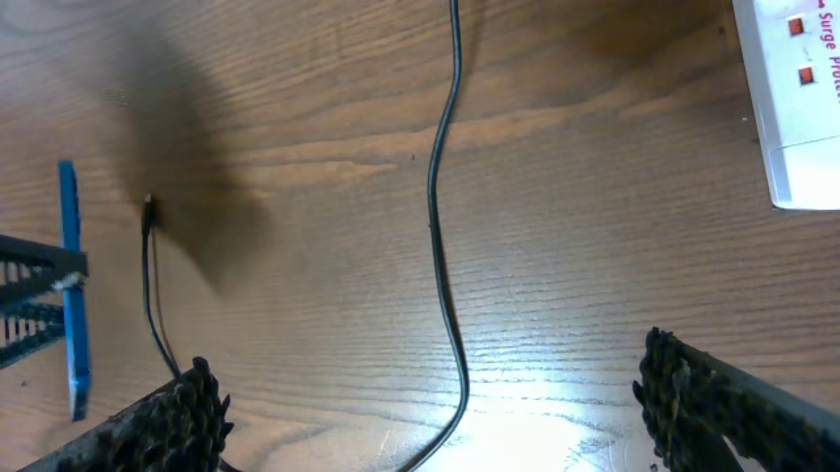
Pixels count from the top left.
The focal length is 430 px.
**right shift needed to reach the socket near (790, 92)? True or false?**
True

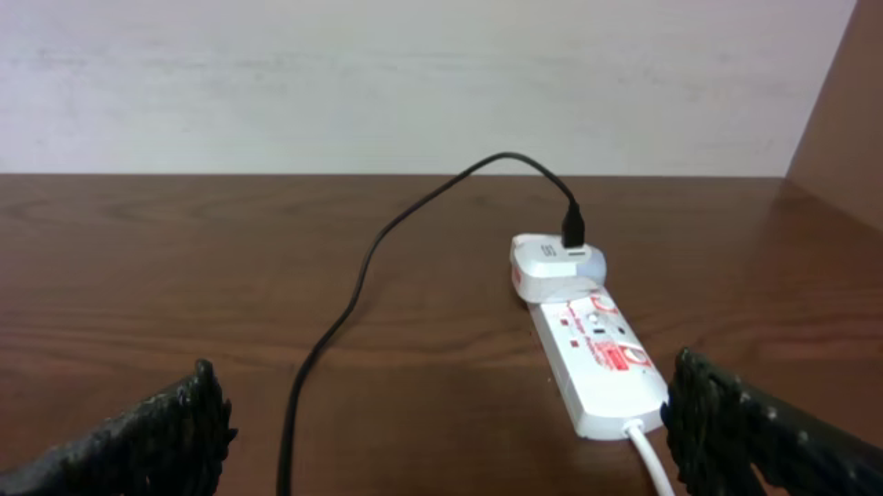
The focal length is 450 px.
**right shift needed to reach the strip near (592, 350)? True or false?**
True

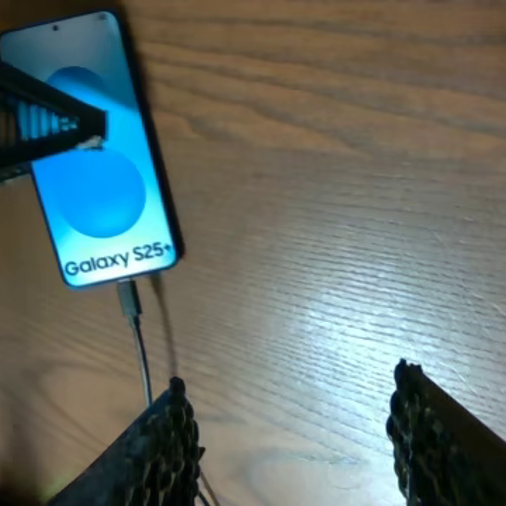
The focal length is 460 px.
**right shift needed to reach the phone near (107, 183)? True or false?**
False

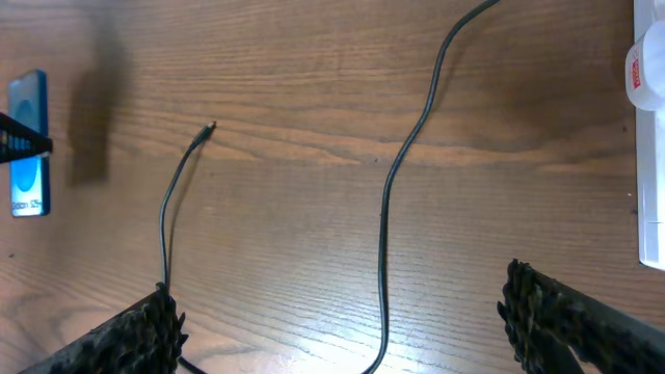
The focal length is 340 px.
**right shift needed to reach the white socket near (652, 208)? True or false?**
True

